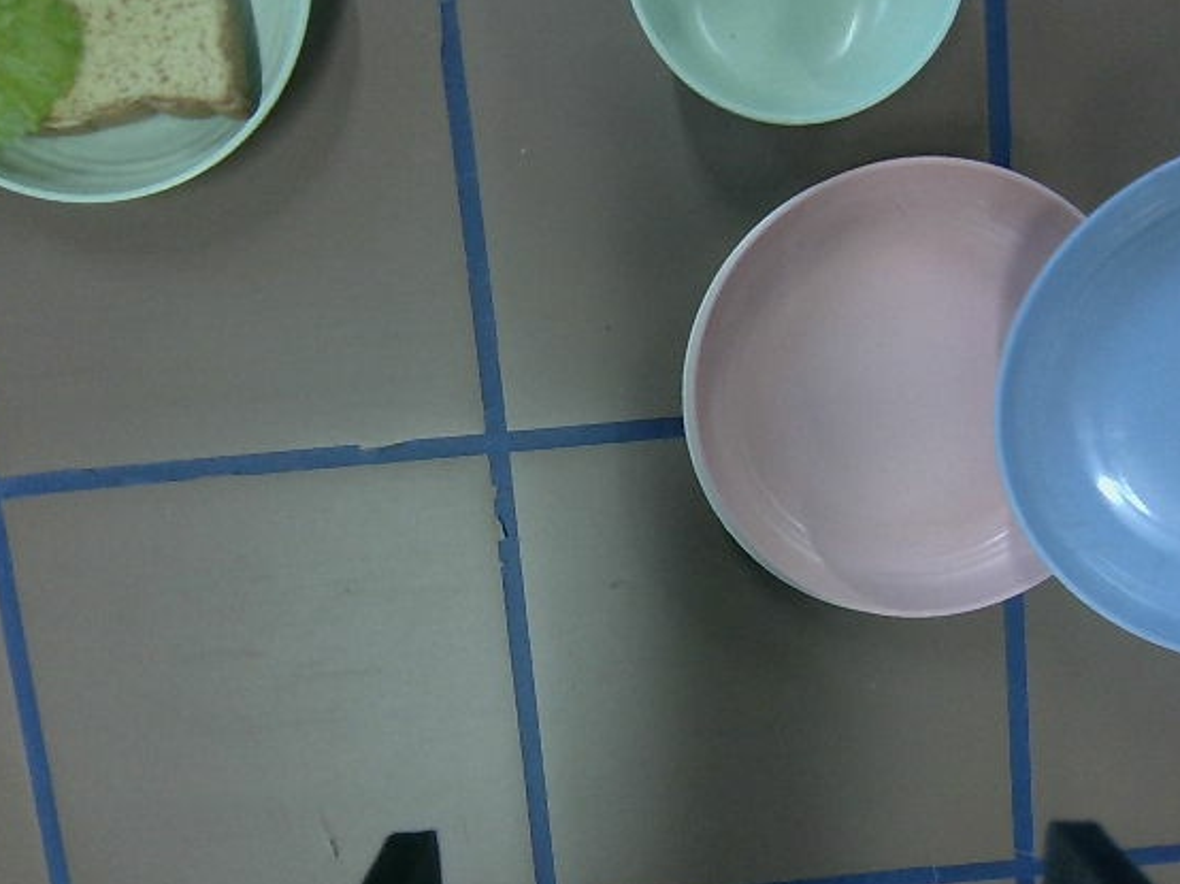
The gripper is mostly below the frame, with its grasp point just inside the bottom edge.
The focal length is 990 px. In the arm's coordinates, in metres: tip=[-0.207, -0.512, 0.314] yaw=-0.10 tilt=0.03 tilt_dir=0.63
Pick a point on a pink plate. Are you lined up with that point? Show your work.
Pink plate: at (840, 373)
Spot straight below the gripper: (675, 551)
Error right in the picture ≈ 0.079 m
Error up in the picture ≈ 0.083 m
Picture right, in the arm's axes = (cos(yaw), sin(yaw)) = (cos(-0.10), sin(-0.10)) = (0.995, -0.100)
Picture up, in the arm's axes = (-sin(yaw), cos(yaw)) = (0.100, 0.995)
Move = error right * picture right + error up * picture up = 0.079 * (0.995, -0.100) + 0.083 * (0.100, 0.995) = (0.087, 0.075) m
Goal = tip + move = (-0.207, -0.512) + (0.087, 0.075) = (-0.120, -0.437) m
Distance to move = sqrt(0.087^2 + 0.075^2) = 0.115 m
Lined up (within 0.02 m)? 0.115 >= 0.02, so no
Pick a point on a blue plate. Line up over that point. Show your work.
Blue plate: at (1168, 420)
Spot straight below the gripper: (675, 551)
Error right in the picture ≈ 0.204 m
Error up in the picture ≈ 0.060 m
Picture right, in the arm's axes = (cos(yaw), sin(yaw)) = (cos(-0.10), sin(-0.10)) = (0.995, -0.100)
Picture up, in the arm's axes = (-sin(yaw), cos(yaw)) = (0.100, 0.995)
Move = error right * picture right + error up * picture up = 0.204 * (0.995, -0.100) + 0.060 * (0.100, 0.995) = (0.209, 0.039) m
Goal = tip + move = (-0.207, -0.512) + (0.209, 0.039) = (0.002, -0.473) m
Distance to move = sqrt(0.209^2 + 0.039^2) = 0.213 m
Lined up to begin with (within 0.02 m)? 0.213 >= 0.02, so no
